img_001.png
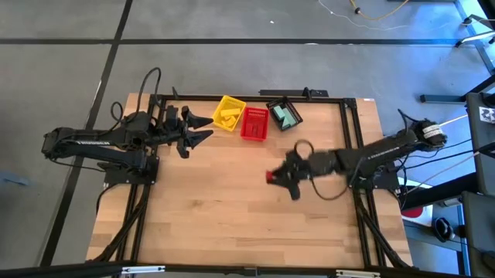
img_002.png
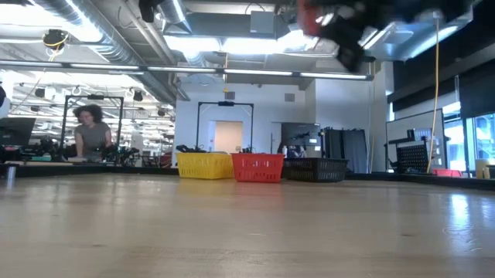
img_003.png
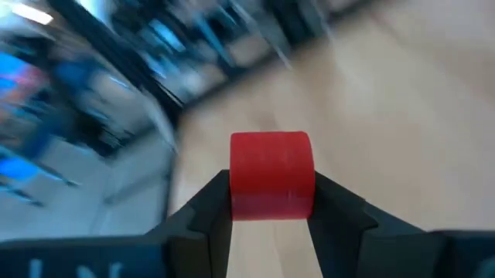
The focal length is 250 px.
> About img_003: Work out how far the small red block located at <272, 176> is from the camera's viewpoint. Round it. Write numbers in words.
Three inches.
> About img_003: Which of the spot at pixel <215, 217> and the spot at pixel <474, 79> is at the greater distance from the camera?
The spot at pixel <474, 79>.
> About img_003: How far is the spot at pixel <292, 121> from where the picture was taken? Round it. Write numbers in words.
Seventeen inches.
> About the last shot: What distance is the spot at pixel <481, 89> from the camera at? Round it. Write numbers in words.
Eleven inches.
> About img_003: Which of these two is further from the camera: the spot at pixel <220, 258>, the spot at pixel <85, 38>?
The spot at pixel <85, 38>.
